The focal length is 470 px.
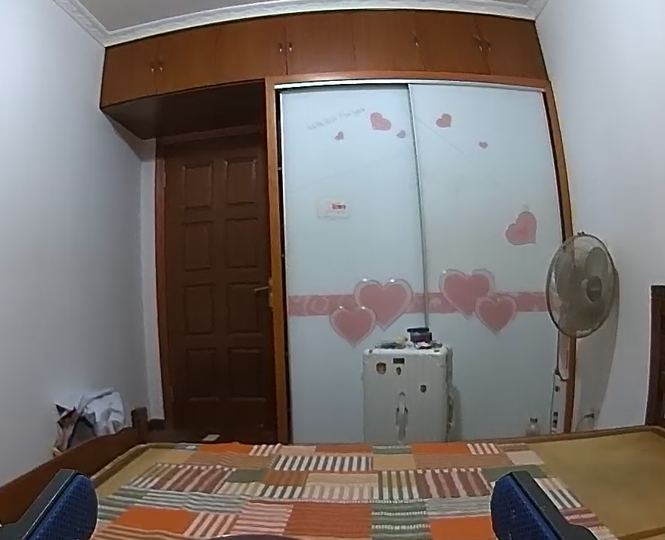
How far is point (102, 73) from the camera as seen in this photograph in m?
2.442

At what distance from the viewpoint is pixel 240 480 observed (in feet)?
3.705

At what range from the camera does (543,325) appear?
221.7 cm

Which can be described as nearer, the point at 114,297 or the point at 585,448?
the point at 585,448

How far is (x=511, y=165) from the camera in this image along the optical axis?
7.562ft

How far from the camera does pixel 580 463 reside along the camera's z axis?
1.126 metres

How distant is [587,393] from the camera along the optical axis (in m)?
1.967

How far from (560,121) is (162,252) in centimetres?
257.7

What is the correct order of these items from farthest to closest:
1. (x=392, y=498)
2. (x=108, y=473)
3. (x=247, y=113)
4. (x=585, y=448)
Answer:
(x=247, y=113), (x=585, y=448), (x=108, y=473), (x=392, y=498)

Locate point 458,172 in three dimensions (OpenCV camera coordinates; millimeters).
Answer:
(647, -511, 2320)

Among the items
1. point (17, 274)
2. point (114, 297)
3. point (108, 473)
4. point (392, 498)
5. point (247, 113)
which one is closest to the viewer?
point (392, 498)

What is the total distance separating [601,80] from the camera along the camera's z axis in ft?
5.727

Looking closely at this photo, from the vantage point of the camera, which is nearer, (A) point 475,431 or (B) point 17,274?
(B) point 17,274

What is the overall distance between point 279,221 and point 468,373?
1205 millimetres

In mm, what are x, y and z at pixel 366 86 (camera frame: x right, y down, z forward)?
(195, -996, 2397)

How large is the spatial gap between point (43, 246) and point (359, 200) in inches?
60.98

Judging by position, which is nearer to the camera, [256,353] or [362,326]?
[362,326]

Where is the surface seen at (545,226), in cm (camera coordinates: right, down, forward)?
(110.5, -25.8, 226.6)

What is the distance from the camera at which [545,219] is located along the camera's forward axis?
7.446 ft

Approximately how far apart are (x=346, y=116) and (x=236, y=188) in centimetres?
95.4

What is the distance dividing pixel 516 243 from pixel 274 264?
1.229 metres

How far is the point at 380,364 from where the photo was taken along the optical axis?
191.5cm

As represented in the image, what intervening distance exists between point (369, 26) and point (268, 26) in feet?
1.834
